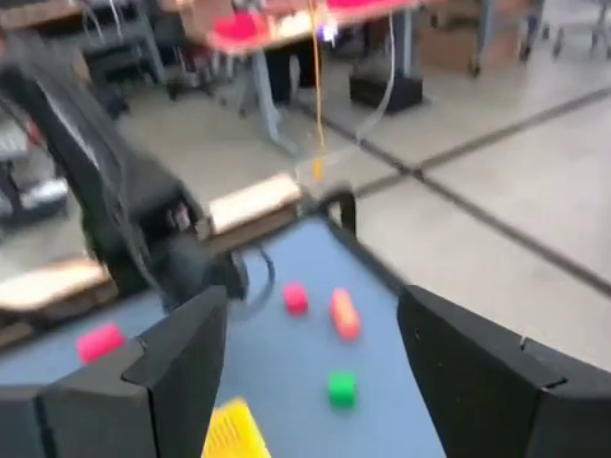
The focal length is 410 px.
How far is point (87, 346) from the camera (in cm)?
60.3
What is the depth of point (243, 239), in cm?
77.0
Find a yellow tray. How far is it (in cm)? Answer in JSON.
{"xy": [227, 421], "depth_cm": 46.7}
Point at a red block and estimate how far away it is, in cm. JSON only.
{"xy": [102, 339], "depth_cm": 61.2}
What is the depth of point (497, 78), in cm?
329.3
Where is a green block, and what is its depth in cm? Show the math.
Location: (343, 381)
Edges: (342, 373), (342, 406)
Apparent size = 406 - 373 = 33 px
Physical size ≈ 3.9 cm
Distance from the camera = focal length · physical size / apparent size = 410 · 3.9 / 33 = 48.5 cm
